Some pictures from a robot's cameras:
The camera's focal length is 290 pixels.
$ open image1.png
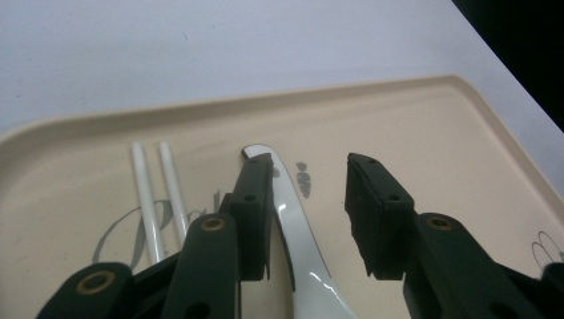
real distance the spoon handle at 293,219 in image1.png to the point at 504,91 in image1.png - 40.7 centimetres
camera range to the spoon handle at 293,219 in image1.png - 12.2 centimetres
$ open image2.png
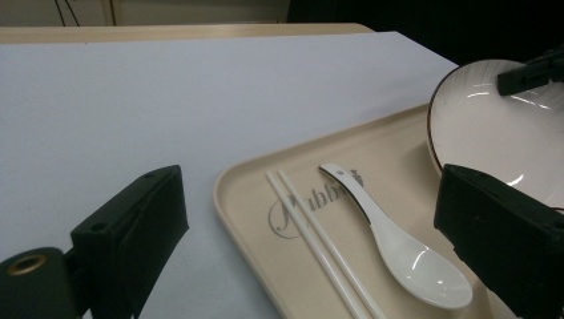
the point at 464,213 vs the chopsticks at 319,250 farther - The chopsticks at 319,250
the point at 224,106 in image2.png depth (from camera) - 28.9 centimetres
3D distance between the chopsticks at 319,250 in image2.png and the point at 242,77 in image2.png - 22.9 centimetres
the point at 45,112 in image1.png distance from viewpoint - 11.2 centimetres
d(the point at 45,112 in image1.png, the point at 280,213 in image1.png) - 10.1 centimetres
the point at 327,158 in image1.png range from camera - 16.7 centimetres
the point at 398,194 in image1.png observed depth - 7.6 centimetres
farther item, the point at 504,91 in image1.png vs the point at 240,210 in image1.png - The point at 504,91 in image1.png
